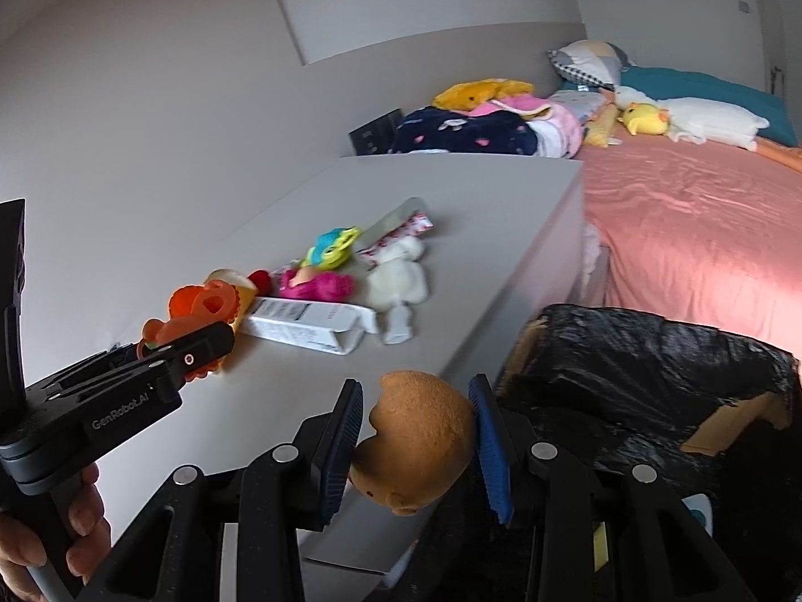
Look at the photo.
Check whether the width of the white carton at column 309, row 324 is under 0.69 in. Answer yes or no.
no

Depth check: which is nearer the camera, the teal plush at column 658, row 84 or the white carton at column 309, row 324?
the white carton

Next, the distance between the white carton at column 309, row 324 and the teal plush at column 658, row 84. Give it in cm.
185.4 cm

